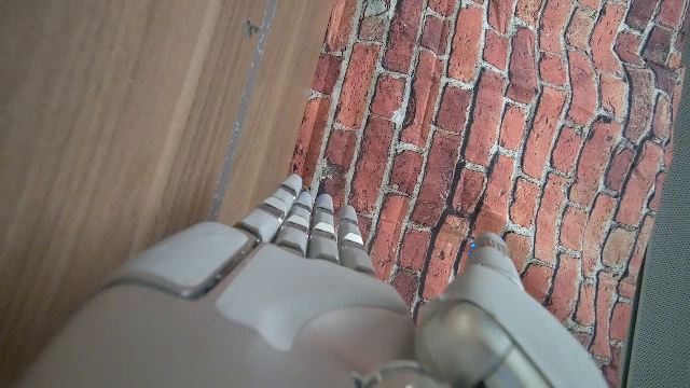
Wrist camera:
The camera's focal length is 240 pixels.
> Depth of the point at <587, 243> from the viewer?
[A] 0.551 m
[B] 1.297 m
[C] 0.845 m
[D] 1.991 m
[A]
> Depth of the point at <67, 97> from the viewer?
[A] 0.094 m
[B] 0.048 m
[C] 0.186 m
[A]
> Depth of the point at <533, 264> from the viewer?
[A] 0.340 m
[B] 0.516 m
[B]
> Depth of the point at <597, 19> from the viewer?
[A] 0.847 m
[B] 0.569 m
[C] 1.877 m
[D] 1.260 m
[B]
> Depth of the point at <446, 229> from the viewer?
[A] 0.297 m
[B] 0.520 m
[C] 0.170 m
[B]
